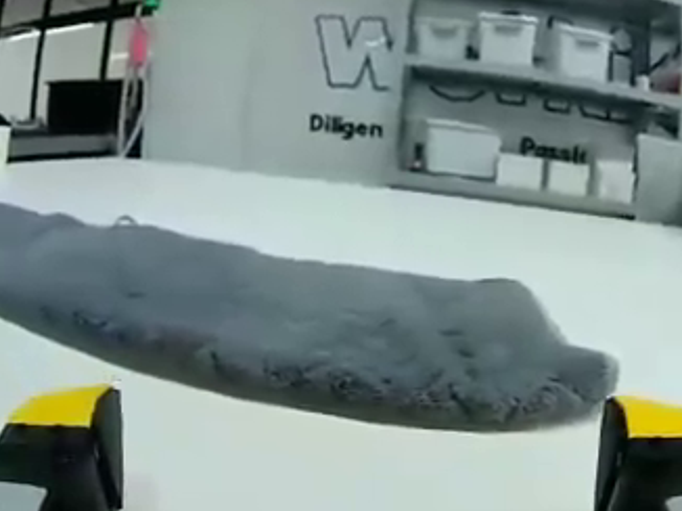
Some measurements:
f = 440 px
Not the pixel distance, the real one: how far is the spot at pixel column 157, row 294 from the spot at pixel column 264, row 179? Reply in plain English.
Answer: A straight line from the spot at pixel column 157, row 294 to the spot at pixel column 264, row 179 would be 28.2 inches long.
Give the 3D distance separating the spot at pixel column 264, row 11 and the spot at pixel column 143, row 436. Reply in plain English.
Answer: The distance of the spot at pixel column 264, row 11 from the spot at pixel column 143, row 436 is about 113.5 inches.
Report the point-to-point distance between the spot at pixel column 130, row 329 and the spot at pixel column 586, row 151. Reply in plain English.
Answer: The real-world distance between the spot at pixel column 130, row 329 and the spot at pixel column 586, row 151 is approximately 108.7 inches.
